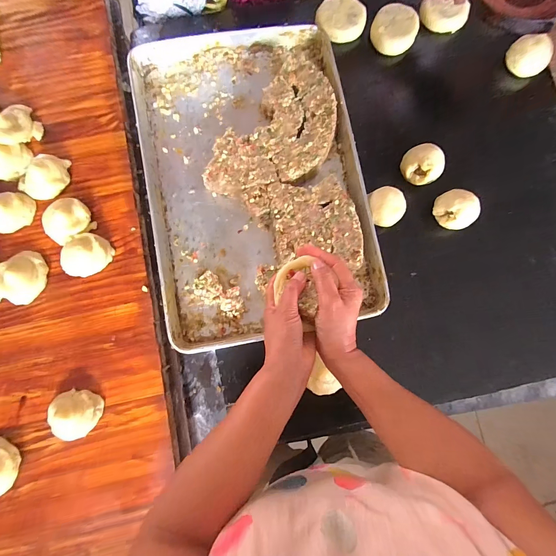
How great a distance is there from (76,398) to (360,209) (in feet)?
1.986

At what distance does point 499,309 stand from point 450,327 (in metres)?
0.110

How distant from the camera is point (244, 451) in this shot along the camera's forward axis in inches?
12.20

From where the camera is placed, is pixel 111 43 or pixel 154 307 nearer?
pixel 154 307

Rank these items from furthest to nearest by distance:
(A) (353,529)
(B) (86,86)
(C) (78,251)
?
(B) (86,86)
(C) (78,251)
(A) (353,529)

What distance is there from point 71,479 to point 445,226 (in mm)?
812

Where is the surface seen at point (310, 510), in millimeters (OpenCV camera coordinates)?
(31, 219, 277)

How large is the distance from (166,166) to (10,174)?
0.281 m

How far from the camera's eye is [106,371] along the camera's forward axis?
1.702 feet

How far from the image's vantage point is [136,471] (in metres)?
0.502

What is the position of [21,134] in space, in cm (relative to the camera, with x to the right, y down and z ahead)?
(-48.3, -27.0, 55.2)

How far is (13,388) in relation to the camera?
510 millimetres

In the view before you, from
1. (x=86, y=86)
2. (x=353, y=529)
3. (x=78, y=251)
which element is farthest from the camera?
(x=86, y=86)

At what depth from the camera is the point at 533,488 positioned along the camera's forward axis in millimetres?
1284

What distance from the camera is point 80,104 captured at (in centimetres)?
58.9

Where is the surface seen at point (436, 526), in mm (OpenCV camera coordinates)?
(127, 199, 235)

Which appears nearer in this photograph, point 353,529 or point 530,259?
point 353,529

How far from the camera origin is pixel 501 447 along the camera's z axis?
1.260 meters

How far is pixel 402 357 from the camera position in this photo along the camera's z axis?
56.9 centimetres

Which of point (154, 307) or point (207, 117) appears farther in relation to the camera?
point (207, 117)

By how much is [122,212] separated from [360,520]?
58.5 centimetres

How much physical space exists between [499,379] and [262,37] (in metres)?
0.835

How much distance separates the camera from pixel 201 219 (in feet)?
1.920
